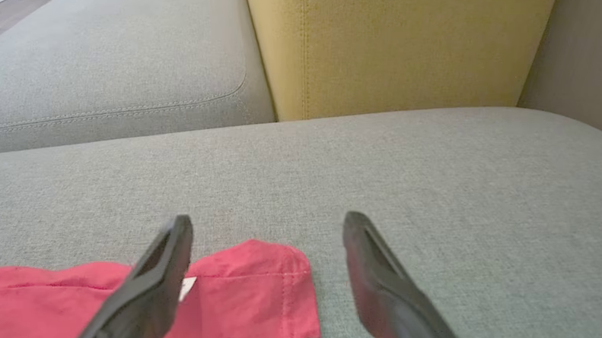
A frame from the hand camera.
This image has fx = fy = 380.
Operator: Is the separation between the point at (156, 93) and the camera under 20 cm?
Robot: no
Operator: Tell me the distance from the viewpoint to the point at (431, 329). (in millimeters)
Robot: 72
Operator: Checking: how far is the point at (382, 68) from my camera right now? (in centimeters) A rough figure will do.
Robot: 44
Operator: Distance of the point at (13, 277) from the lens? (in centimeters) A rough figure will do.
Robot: 18
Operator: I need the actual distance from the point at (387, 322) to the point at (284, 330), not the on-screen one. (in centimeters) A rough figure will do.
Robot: 10
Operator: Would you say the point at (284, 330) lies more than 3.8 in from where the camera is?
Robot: yes
